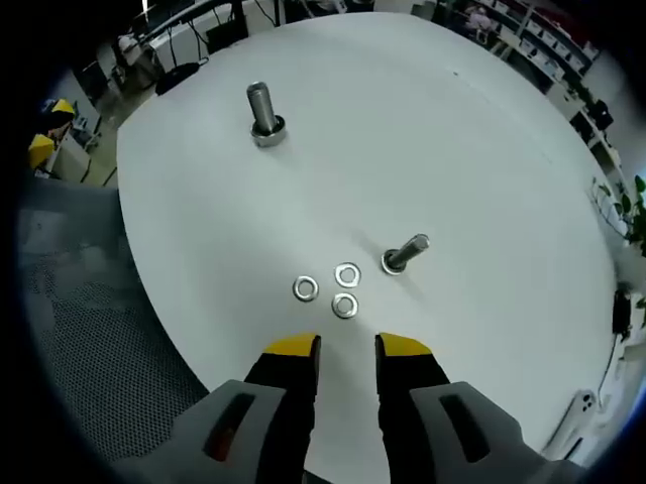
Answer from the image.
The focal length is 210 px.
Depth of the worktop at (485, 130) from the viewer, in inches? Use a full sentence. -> From the lens, the worktop at (485, 130) is about 8.9 in away.
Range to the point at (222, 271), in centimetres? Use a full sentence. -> The depth of the point at (222, 271) is 15.6 cm.
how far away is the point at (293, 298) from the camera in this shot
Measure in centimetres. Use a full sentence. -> The point at (293, 298) appears at a camera distance of 15.3 cm.
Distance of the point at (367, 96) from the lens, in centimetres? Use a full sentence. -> The camera sees the point at (367, 96) at a depth of 22.7 cm.
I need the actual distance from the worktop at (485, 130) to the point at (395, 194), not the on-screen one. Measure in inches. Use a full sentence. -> Measured point to point, the worktop at (485, 130) and the point at (395, 194) are 8.1 in apart.
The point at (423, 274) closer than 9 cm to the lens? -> no
